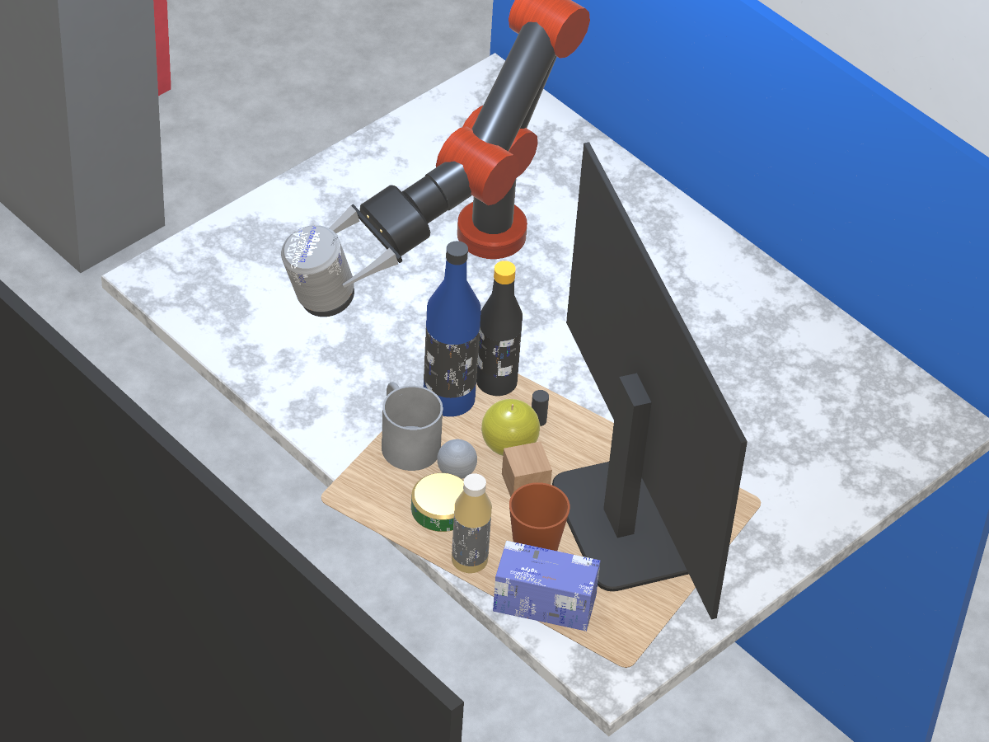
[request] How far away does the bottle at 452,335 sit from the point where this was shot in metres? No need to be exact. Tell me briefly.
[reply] From the viewpoint of this photo, the bottle at 452,335 is 3.9 meters away.
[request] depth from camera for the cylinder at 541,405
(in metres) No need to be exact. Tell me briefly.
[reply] In camera coordinates, the cylinder at 541,405 has a depth of 4.0 meters.
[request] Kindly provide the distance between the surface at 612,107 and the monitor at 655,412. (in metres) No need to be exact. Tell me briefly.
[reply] distance from the surface at 612,107 to the monitor at 655,412 is roughly 0.9 meters
